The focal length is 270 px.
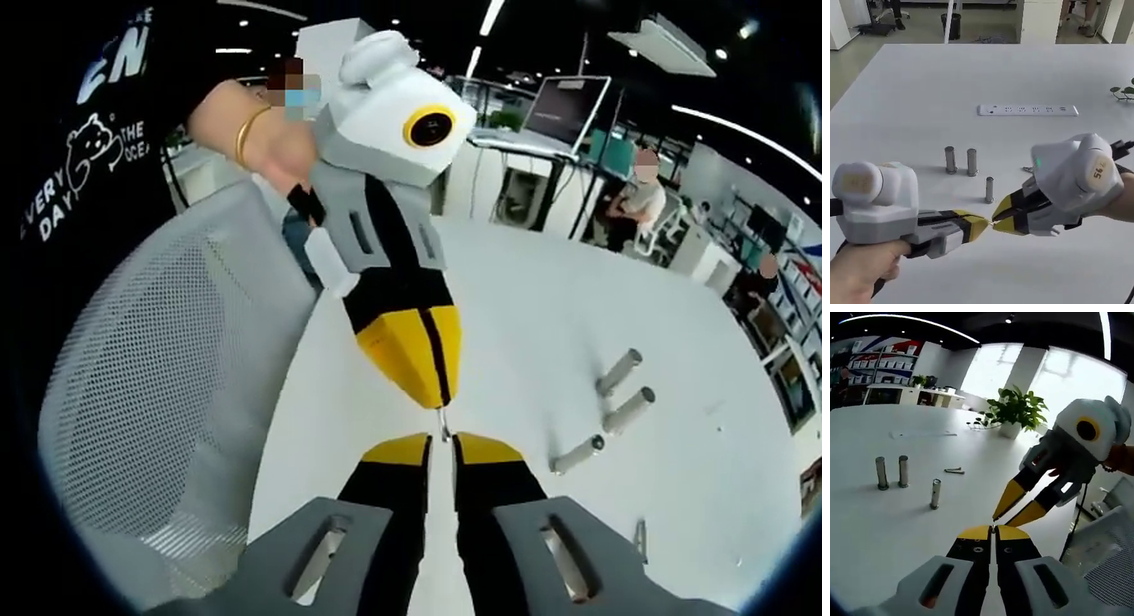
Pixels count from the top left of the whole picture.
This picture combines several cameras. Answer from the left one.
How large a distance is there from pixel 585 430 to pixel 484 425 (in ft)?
0.353

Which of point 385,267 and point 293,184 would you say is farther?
point 293,184

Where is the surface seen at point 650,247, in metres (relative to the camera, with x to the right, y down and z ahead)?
(1.885, -0.560, 1.673)

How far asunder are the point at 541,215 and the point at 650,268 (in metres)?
0.397

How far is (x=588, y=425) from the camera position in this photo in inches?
8.71

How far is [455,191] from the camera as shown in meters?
1.876

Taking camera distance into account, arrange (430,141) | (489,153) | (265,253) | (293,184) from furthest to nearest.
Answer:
(489,153), (265,253), (293,184), (430,141)

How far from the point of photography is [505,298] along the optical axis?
350mm

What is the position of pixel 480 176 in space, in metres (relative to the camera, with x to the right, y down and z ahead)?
(0.383, -0.972, 1.734)

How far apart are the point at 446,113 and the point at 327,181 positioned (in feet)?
0.218

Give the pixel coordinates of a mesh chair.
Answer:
(169,373)

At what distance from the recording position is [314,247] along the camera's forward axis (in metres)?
0.107

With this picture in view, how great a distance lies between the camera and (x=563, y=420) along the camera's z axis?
0.226m

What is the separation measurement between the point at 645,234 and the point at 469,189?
5.002 ft

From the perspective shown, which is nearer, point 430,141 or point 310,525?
point 310,525

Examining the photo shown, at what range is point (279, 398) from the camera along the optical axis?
21.3cm

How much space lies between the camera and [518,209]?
7.504 feet

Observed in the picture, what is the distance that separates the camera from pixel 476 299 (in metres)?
0.340
